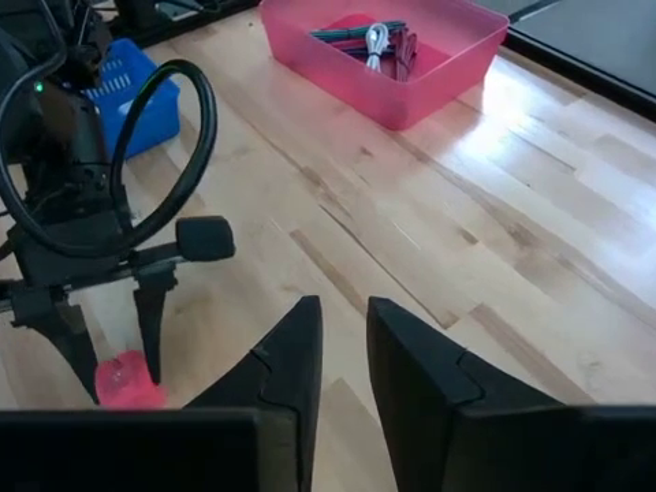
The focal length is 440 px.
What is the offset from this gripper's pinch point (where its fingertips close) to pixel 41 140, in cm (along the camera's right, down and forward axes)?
(-16.1, -7.6, 12.4)

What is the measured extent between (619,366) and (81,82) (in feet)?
1.396

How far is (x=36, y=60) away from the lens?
0.758ft

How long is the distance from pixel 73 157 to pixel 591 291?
39.7 centimetres

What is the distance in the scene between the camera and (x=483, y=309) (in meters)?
0.364

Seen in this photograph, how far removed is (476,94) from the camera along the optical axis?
53.0 centimetres

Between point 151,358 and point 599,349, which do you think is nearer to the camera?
point 151,358

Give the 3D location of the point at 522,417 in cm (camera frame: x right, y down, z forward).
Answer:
(2.0, 1.8, 4.7)

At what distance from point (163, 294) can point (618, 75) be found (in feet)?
1.833

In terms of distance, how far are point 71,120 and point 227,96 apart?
30.7 centimetres

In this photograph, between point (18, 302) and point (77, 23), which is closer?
point (18, 302)

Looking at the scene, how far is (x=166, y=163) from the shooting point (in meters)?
0.475

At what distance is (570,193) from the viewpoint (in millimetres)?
436

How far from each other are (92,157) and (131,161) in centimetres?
21.2

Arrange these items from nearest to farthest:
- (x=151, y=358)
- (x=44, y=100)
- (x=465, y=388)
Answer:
(x=465, y=388) < (x=44, y=100) < (x=151, y=358)

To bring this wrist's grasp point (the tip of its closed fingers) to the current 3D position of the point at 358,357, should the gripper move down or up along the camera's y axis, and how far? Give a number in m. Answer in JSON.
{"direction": "down", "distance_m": 0.067}

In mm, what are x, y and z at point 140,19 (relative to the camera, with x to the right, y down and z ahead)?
(-261, -314, 600)

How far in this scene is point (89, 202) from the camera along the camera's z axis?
270 millimetres

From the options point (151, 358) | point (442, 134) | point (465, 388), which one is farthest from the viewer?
point (442, 134)

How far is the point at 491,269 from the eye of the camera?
1.265ft

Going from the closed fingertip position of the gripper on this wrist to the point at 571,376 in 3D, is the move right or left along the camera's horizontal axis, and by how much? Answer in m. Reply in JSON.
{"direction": "right", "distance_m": 0.172}

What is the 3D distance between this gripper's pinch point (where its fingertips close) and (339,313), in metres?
0.257

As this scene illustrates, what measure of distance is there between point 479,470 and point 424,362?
20 mm

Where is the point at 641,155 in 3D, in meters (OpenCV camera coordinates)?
(0.321, -0.093, 0.466)

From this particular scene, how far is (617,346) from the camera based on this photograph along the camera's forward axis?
344 millimetres

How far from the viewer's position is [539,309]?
363 mm

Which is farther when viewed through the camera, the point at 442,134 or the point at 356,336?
the point at 442,134
